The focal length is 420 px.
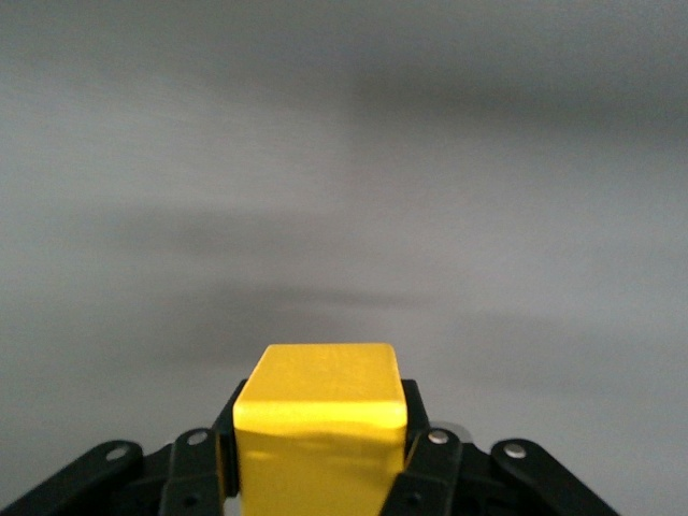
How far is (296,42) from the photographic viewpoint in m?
0.27

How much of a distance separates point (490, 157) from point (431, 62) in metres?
0.07

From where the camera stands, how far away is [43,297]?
0.32 metres

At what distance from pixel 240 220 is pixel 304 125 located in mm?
81

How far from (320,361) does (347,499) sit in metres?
0.04

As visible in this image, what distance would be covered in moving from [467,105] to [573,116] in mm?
71

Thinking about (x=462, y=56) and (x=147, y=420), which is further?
(x=147, y=420)

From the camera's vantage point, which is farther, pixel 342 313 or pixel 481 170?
pixel 342 313

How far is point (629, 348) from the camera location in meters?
0.31

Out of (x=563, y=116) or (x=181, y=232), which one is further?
(x=181, y=232)

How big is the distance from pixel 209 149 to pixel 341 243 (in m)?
0.11

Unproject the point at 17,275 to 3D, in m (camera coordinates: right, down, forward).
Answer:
(-0.251, 0.012, 0.315)

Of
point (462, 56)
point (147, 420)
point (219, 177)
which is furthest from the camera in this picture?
point (147, 420)

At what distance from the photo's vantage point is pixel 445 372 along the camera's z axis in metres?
0.32

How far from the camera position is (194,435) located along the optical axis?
0.12 metres

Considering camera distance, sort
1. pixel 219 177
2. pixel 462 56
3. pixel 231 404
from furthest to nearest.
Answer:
pixel 219 177 → pixel 462 56 → pixel 231 404

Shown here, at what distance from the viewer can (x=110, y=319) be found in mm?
320

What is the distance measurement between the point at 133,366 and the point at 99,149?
0.17 m

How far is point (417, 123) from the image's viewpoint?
0.28 metres

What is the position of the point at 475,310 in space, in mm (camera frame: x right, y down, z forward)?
(95, 37, 306)

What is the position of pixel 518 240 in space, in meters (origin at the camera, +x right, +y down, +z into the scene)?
(0.122, -0.014, 0.294)

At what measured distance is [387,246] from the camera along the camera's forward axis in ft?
0.98

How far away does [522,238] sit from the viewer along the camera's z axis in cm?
29.3
